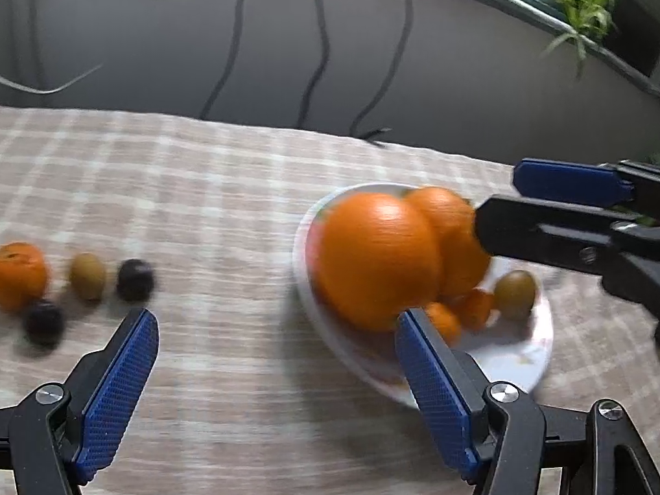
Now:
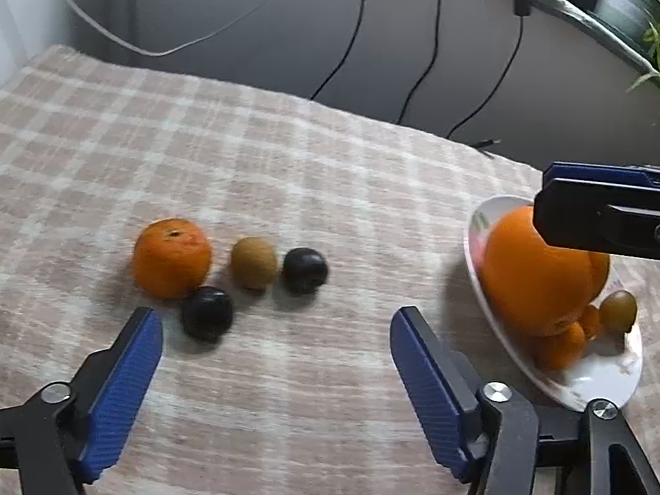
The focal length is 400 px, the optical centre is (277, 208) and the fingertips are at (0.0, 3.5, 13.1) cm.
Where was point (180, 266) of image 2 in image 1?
[14, 283]
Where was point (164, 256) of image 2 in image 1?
[1, 275]
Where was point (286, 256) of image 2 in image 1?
[121, 267]
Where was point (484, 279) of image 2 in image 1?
[314, 273]
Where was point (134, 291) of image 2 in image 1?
out of view
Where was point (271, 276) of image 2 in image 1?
[101, 287]
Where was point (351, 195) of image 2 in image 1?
[203, 204]
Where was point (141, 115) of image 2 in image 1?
[20, 152]
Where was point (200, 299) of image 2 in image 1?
[32, 310]
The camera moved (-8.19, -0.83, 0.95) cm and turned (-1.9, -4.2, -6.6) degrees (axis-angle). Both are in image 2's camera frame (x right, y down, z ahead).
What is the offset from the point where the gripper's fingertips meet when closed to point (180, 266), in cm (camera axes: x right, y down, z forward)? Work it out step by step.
Same point in image 1: (14, 283)
Lens distortion: too large to triangulate
Depth ≈ 17.2 cm
Right of the camera ≈ -4.3 cm
Down from the camera ≈ 2.6 cm
Offset = (right, down, depth) − fingertips = (-4.3, 2.6, 17.2) − (0.0, 3.5, 13.1) = (-4.3, -0.9, 4.1) cm
Between the fingers? no
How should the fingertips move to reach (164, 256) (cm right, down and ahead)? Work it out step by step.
Same point in image 1: (1, 275)
Lens distortion: too large to triangulate
Depth ≈ 17.0 cm
Right of the camera ≈ -5.0 cm
Down from the camera ≈ 2.1 cm
Offset = (right, down, depth) − fingertips = (-5.0, 2.1, 17.0) − (0.0, 3.5, 13.1) = (-5.0, -1.4, 3.9) cm
Between the fingers? no
